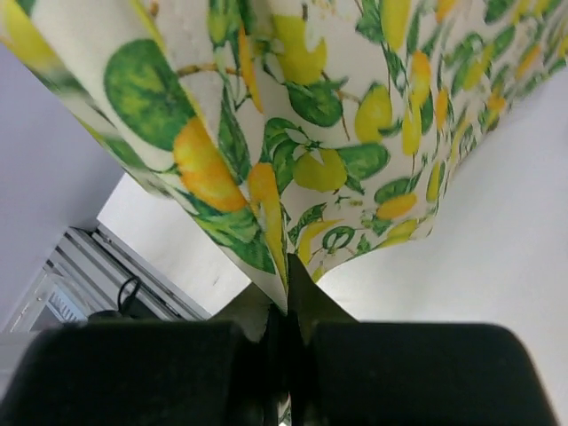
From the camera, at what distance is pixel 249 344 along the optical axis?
0.134 ft

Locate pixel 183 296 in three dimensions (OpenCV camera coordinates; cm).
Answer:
(-15.4, 11.8, 51.0)

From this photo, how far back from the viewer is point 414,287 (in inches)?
15.79

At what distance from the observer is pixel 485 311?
0.37 metres

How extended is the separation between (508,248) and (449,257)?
2.37 inches

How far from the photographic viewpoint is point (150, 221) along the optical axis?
1.872 ft

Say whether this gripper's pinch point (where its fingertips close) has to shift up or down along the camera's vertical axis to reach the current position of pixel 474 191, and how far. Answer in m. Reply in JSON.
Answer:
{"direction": "up", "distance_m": 0.049}

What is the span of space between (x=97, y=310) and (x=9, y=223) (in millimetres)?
195

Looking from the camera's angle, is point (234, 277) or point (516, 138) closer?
point (516, 138)

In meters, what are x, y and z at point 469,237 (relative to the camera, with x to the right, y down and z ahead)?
(0.208, 0.023, 0.394)

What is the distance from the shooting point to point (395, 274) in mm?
412

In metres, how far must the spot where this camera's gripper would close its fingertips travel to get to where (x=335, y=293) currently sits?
0.30

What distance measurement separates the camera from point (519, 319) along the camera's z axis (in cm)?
35.6

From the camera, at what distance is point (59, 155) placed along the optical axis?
1.838 feet

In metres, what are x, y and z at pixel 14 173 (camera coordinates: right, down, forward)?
(-0.411, -0.065, 0.517)

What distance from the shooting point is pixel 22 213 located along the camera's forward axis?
0.56 m

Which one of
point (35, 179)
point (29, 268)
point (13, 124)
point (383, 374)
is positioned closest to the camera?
point (383, 374)

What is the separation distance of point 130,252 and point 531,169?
57.9cm

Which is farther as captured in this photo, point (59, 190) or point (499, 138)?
point (59, 190)

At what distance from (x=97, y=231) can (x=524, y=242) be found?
657mm

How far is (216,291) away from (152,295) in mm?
116

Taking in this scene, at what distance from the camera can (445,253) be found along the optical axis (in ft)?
1.31

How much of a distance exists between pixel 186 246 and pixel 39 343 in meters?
0.52

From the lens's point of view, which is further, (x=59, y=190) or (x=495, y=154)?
(x=59, y=190)

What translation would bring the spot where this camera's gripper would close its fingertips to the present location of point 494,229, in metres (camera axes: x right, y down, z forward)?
(0.234, -0.005, 0.237)

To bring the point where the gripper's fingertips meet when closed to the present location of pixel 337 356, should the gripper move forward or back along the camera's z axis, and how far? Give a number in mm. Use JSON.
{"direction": "back", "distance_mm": 117}

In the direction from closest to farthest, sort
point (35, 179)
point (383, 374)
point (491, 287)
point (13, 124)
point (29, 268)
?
point (383, 374)
point (491, 287)
point (13, 124)
point (35, 179)
point (29, 268)
